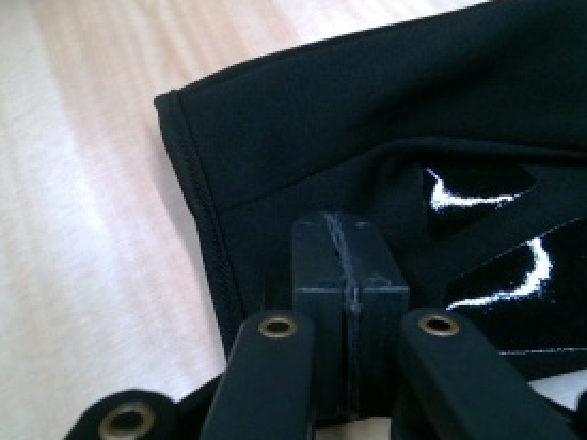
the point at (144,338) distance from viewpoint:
114 mm.
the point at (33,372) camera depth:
113 mm.
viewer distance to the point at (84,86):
148 mm.
